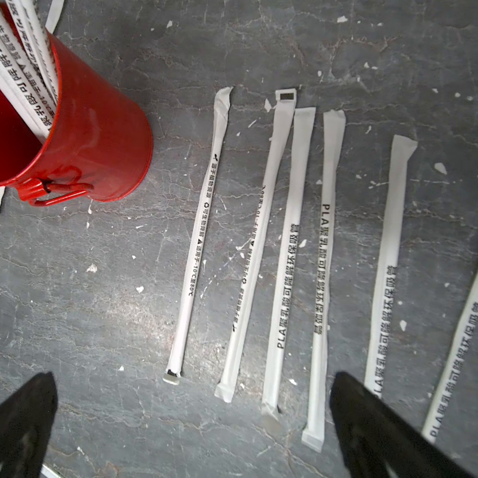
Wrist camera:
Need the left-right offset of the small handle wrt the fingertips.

Left: 0.076 m.

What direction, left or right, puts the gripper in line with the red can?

Left.

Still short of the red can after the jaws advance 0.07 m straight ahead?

Yes.

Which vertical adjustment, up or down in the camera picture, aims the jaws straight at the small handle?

Up.

